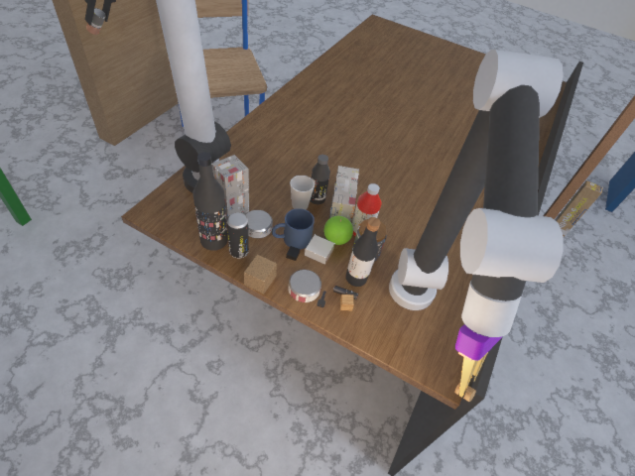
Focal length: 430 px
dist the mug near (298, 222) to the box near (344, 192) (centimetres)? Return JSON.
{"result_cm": 16.0}
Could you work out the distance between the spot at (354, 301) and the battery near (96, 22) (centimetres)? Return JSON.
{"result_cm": 102.8}
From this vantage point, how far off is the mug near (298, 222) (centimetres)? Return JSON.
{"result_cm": 125.0}
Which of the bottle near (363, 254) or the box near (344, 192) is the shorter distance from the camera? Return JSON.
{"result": "bottle"}
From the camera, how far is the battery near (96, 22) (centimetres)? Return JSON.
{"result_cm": 117.1}
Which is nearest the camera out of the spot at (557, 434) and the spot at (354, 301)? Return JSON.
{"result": "spot at (354, 301)"}
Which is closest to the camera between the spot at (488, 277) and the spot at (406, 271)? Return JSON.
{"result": "spot at (488, 277)"}
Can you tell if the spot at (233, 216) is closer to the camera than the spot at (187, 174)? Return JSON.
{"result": true}
